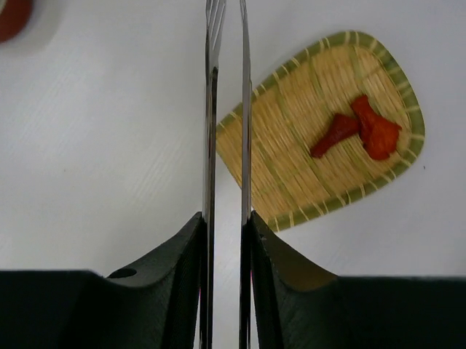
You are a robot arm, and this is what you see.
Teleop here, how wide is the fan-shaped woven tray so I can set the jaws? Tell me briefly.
I'd estimate 18.4 centimeters.
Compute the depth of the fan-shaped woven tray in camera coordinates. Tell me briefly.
The depth is 32.1 centimeters.
